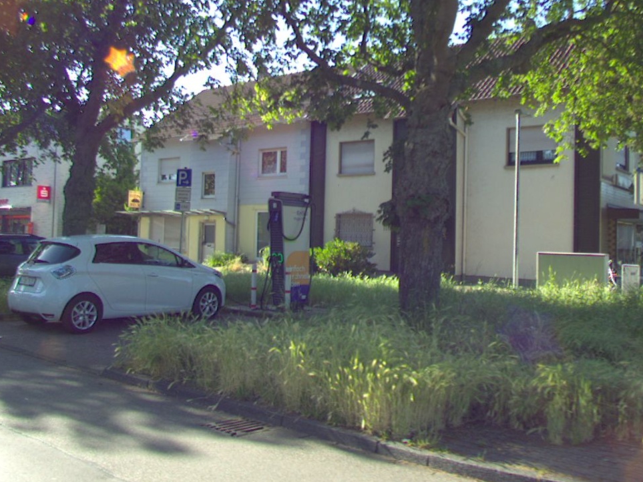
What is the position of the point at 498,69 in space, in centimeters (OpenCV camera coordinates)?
(255, -242, 956)

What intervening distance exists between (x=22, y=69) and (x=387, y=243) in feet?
51.2

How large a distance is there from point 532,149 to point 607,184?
8.86 feet

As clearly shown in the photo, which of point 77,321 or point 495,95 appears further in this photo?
point 495,95

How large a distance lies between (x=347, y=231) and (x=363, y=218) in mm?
921

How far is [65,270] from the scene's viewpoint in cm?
1053

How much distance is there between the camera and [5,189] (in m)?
45.3

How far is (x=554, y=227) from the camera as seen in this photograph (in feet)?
73.7

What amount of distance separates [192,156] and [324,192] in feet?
26.7

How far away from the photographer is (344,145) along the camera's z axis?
2802 cm

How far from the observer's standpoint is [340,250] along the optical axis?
25026mm

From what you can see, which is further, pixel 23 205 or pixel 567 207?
pixel 23 205

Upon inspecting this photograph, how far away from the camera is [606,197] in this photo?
21950 mm

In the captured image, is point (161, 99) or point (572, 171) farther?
point (572, 171)

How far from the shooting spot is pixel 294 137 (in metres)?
29.6

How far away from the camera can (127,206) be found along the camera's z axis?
35301 millimetres

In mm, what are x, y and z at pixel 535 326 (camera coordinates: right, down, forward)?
(2671, 1030, 8434)

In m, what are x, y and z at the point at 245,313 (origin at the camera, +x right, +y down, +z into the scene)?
(-1.53, 1.41, 13.43)

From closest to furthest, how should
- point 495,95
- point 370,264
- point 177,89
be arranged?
point 495,95
point 177,89
point 370,264

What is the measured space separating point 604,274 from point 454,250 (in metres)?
10.0

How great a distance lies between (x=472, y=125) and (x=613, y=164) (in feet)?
16.3

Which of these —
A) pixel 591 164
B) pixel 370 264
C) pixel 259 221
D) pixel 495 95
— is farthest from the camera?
pixel 259 221

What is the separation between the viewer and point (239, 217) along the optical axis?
104 feet
